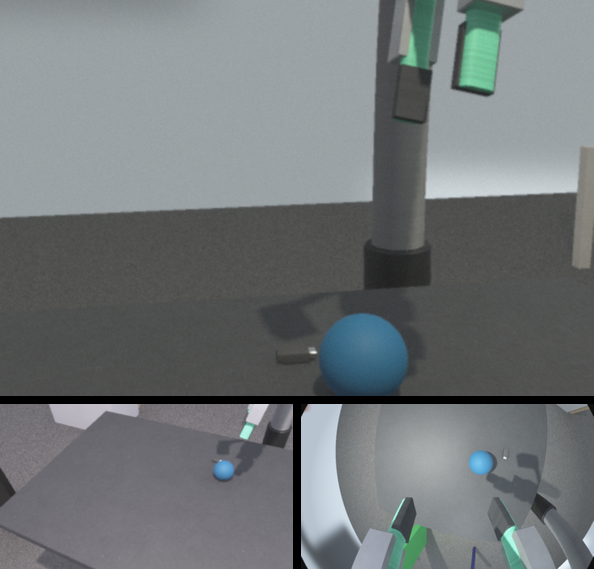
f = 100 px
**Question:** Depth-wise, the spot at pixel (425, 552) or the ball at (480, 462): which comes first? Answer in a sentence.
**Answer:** That's the ball at (480, 462).

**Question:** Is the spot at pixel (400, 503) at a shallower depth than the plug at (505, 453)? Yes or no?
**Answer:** no

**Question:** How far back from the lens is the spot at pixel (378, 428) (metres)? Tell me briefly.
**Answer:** Approximately 0.332 metres.

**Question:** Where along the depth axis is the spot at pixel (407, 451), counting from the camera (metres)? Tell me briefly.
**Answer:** Approximately 0.333 metres.

